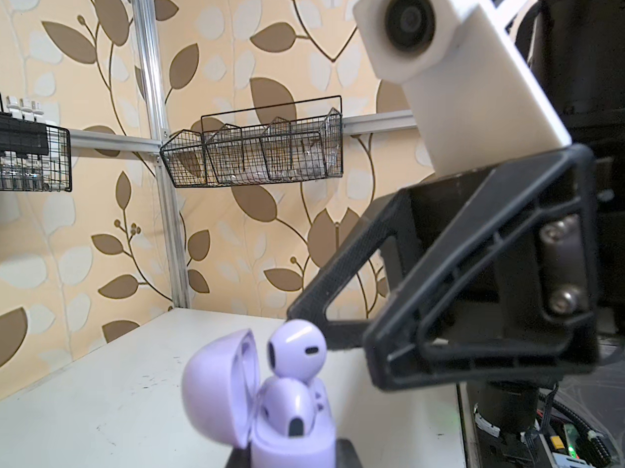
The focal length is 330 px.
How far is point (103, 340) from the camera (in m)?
0.75
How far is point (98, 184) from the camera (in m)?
0.73
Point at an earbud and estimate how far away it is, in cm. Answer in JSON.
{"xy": [296, 343], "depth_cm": 9.6}
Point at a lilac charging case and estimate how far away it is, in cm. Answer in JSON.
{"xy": [293, 463], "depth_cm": 7.2}
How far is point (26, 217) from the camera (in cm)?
60.0
